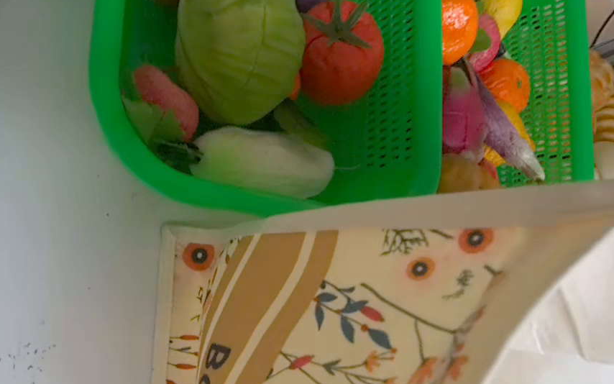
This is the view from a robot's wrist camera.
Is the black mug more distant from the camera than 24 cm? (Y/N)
There isn't a black mug in this view.
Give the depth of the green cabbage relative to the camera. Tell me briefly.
31.7 cm from the camera.
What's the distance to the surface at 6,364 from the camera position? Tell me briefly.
The camera is 27.0 cm from the surface at 6,364.
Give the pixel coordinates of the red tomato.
339,52
